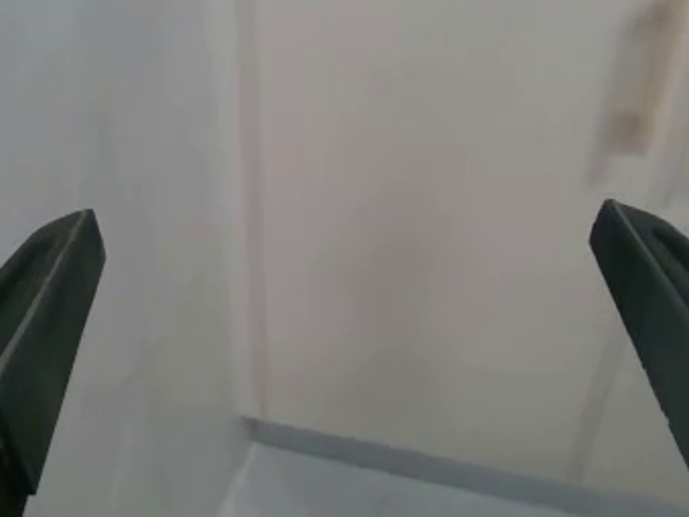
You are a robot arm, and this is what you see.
Question: Tell me the distance between the spot at (323, 365) and the spot at (596, 106). Give it in cm. Use a full sentence.
Answer: From the spot at (323, 365) to the spot at (596, 106) it is 42.7 centimetres.

Question: The spot at (596, 106) and the spot at (323, 365): how much farther off is the second one? Give it in cm. Use a full sentence.
Answer: The range offset of the spot at (323, 365) beyond the spot at (596, 106) is 22.2 centimetres.

Question: please estimate depth for the spot at (185, 130)
Give it in cm. Use a full sentence.
Answer: In camera coordinates, the spot at (185, 130) has a depth of 61.7 centimetres.

Question: Depth of the spot at (373, 449) from the viewer? Give it in cm. Use a full sentence.
Answer: The distance between the lens and the spot at (373, 449) is 91.4 centimetres.

Question: Tell me whether the spot at (485, 65) is closer to the camera than the spot at (351, 297). Answer yes or no.
Answer: yes

Question: camera to the spot at (458, 290) distance pls
Give it in cm. Use a full sentence.
Answer: The camera depth at the spot at (458, 290) is 72.3 centimetres.

